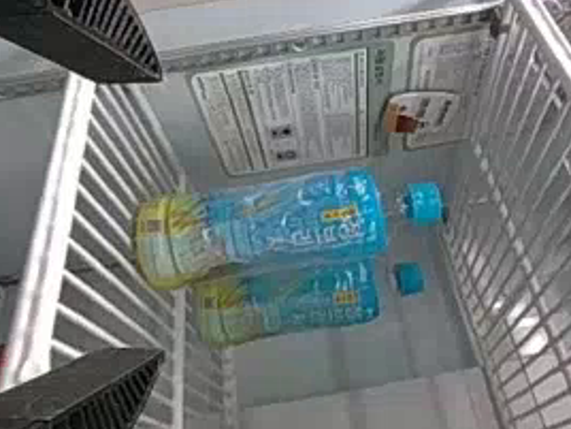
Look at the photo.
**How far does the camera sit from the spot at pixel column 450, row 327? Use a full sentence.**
The spot at pixel column 450, row 327 sits 0.526 meters from the camera.

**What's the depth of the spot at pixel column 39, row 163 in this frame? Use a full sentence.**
The distance between the camera and the spot at pixel column 39, row 163 comes out to 0.433 meters.

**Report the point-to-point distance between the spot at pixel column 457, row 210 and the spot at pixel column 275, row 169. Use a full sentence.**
As the crow flies, the spot at pixel column 457, row 210 to the spot at pixel column 275, row 169 is 0.210 meters.

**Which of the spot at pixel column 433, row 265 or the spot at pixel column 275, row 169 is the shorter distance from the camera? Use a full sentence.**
The nearer to the camera, of the spot at pixel column 433, row 265 and the spot at pixel column 275, row 169, is the spot at pixel column 275, row 169.

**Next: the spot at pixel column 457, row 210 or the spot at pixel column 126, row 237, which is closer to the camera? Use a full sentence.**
Of the spot at pixel column 457, row 210 and the spot at pixel column 126, row 237, nearest the camera position is the spot at pixel column 126, row 237.

